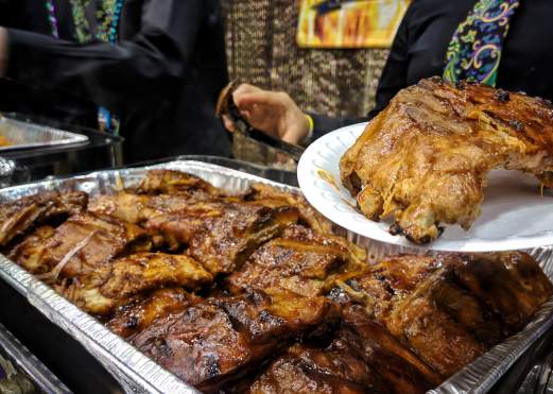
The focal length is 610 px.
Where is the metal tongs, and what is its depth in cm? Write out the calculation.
Position in the image: (247, 129)
Endpoints: (219, 98), (297, 160)
Size in pixels = √((297 - 219)² + (160 - 98)²) = 100 px
True size ≈ 14.0 cm
Distance = focal length × true size / size in pixels = 610 × 14.0 / 100 = 85.4 cm
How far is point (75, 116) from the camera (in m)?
1.26
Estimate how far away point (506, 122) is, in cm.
52.3
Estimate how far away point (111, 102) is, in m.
1.02
